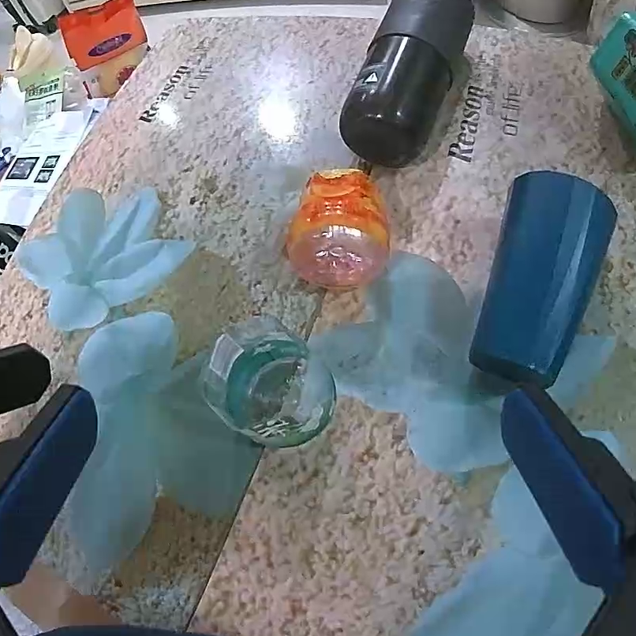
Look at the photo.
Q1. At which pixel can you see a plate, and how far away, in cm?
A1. I can't spot any plate.

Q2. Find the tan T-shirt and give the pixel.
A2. I don't see any tan T-shirt in this image.

